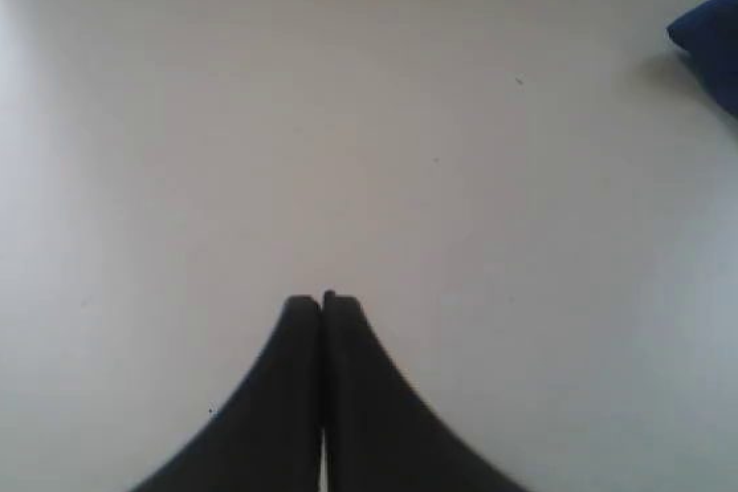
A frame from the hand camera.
Q1. For the TCP to reach the blue towel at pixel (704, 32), what translation is needed in the TCP frame? Give it in centimetres. Roughly is fine. Format: JSON Count left and down and forward as positive.
A1. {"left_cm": -24, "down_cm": -1, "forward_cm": 31}

